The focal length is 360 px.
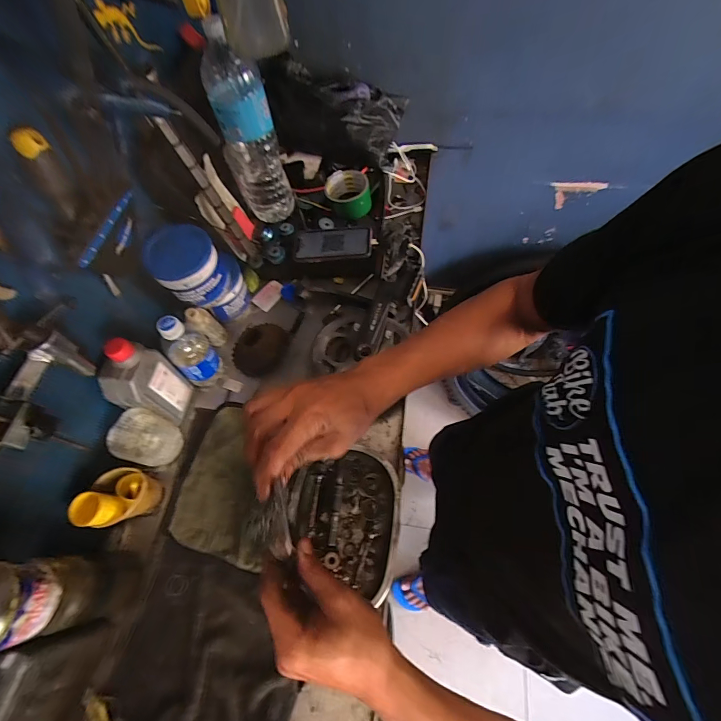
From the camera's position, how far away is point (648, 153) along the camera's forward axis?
0.852 metres

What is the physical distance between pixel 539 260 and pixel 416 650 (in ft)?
4.165

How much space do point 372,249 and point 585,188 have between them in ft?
2.109

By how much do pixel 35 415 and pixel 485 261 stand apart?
1.193 m

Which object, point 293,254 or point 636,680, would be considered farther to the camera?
point 293,254

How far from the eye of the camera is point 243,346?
625 mm

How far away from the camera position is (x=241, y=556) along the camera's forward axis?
0.519 meters

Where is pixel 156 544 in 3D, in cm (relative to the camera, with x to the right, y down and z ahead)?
(-29.7, 26.7, 52.8)

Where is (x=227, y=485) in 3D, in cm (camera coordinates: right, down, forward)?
(-20.7, 19.5, 56.3)

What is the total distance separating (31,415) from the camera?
0.367 meters

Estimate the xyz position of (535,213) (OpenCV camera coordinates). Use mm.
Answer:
(488, -409, 1013)

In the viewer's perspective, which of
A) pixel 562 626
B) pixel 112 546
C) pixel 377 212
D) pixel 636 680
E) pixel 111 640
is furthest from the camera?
pixel 377 212

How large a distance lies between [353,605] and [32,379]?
0.400 metres

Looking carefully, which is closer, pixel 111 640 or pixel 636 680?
pixel 636 680

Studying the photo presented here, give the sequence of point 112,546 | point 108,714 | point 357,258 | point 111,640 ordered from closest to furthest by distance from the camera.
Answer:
point 108,714 < point 111,640 < point 112,546 < point 357,258

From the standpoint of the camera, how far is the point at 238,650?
0.471 m

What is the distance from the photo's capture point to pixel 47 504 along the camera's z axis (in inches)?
17.11

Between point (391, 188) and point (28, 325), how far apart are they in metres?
0.704

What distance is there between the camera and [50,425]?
37.2cm

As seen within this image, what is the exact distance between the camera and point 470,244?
1.171 metres

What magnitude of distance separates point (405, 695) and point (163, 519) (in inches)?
16.55

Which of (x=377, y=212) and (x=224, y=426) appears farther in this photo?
(x=377, y=212)

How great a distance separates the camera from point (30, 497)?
1.359 feet
